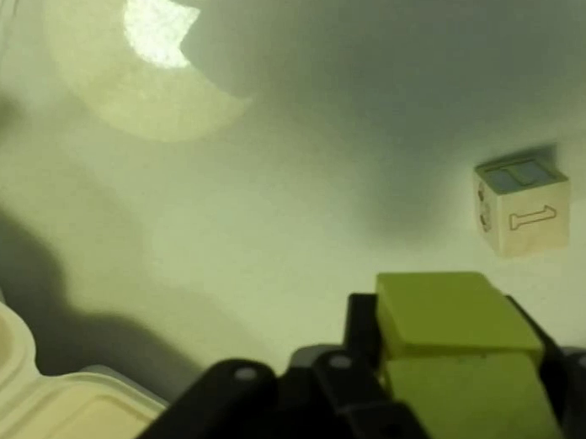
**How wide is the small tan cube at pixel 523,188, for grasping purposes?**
I'd put it at 3.6 cm.

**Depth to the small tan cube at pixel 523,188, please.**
Roughly 24.3 cm.

